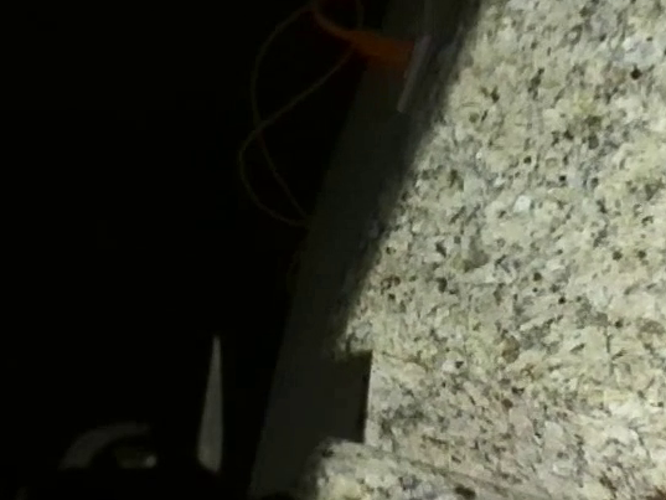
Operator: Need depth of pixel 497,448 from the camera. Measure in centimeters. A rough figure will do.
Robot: About 52 cm
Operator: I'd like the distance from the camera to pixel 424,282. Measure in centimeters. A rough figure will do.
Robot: About 50 cm
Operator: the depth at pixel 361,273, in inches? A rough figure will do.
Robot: About 20 in
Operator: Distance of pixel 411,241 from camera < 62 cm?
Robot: Yes
